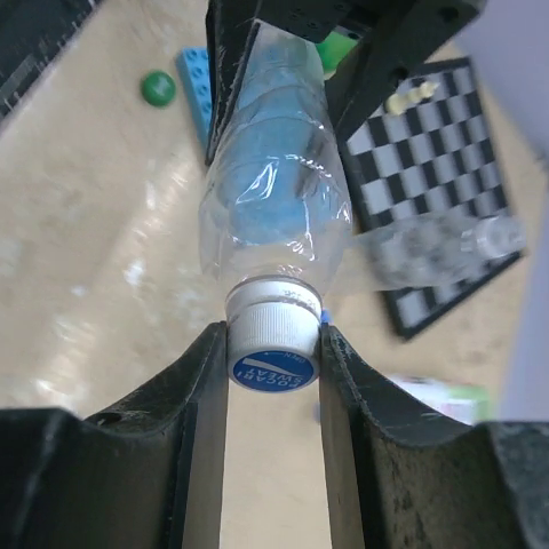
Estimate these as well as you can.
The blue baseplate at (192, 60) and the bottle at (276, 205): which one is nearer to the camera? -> The bottle is closest.
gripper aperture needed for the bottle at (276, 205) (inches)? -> Maybe 2.2 in.
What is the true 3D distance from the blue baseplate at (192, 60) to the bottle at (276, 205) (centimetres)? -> That's roughly 31.5 cm.
